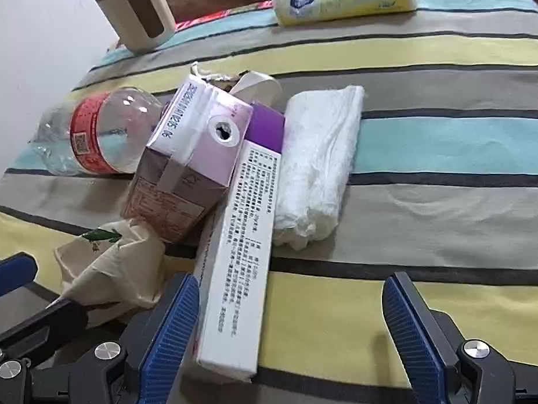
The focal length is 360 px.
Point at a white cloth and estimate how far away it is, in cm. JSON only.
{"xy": [322, 120], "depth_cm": 18.4}
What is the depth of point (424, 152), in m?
0.175
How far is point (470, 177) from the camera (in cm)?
15.7
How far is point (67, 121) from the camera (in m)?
0.216
